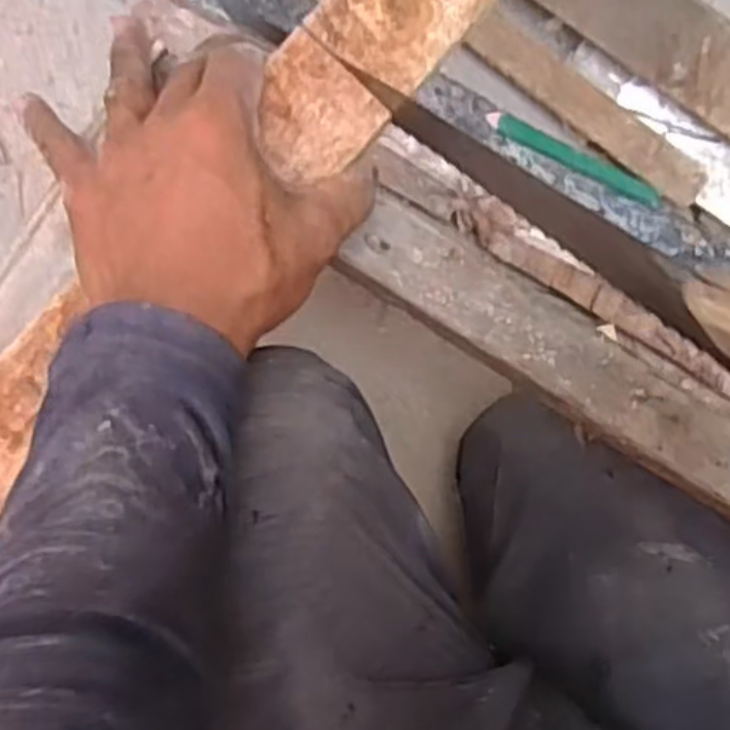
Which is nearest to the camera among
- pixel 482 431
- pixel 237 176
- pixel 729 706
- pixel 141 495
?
pixel 141 495

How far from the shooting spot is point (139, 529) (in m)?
0.311

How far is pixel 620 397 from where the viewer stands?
1.567 ft

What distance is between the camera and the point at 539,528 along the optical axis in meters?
0.547

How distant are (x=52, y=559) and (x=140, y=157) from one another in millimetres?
167

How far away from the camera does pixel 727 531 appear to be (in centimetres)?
51.2

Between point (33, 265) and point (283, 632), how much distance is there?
0.684ft

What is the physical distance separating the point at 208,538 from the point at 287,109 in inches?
7.65

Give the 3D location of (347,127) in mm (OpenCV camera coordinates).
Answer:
(-7, -102, 433)

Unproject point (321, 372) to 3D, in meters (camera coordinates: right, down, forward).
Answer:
(-0.018, 0.005, 0.430)

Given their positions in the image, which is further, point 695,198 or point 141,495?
point 695,198

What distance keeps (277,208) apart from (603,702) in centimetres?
29.6

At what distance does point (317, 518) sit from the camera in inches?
15.65

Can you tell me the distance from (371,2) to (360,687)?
292mm

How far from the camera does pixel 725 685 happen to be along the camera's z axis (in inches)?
18.22

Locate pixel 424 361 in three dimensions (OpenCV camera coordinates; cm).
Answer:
(4.5, -0.1, 71.0)

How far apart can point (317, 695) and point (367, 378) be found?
0.357m

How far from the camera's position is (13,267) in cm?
45.9

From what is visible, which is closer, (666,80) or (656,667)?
(656,667)

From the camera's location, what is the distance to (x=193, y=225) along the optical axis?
0.382m

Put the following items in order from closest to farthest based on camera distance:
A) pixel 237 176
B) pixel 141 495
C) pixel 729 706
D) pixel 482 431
pixel 141 495 < pixel 237 176 < pixel 729 706 < pixel 482 431

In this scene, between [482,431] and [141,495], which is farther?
[482,431]

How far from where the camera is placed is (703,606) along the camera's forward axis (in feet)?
1.597
